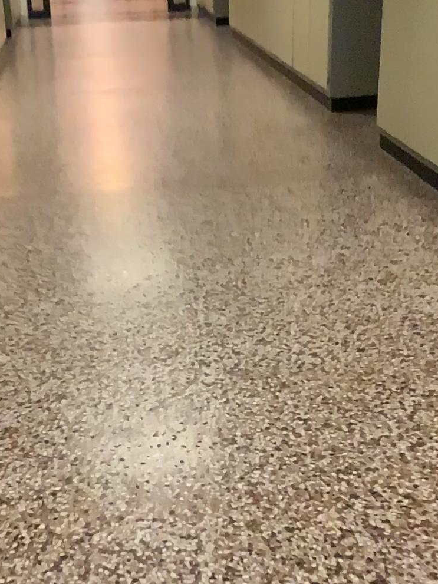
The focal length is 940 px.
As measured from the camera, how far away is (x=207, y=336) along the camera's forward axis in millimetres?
3309

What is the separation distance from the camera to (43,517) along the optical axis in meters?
2.31

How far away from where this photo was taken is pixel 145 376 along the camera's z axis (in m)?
3.02

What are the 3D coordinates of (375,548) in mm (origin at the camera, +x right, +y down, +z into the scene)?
(361, 593, 2174)

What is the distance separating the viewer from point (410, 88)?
16.6 ft

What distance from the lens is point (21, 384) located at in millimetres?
2973

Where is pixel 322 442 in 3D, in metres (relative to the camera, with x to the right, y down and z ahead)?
(0.29, 0.42, 2.62)

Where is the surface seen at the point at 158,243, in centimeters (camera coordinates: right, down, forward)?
(-28, -22, 428)

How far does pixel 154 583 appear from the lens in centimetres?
207

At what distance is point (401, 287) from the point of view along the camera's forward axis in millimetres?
3687

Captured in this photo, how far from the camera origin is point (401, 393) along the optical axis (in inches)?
113

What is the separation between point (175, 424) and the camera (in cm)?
273
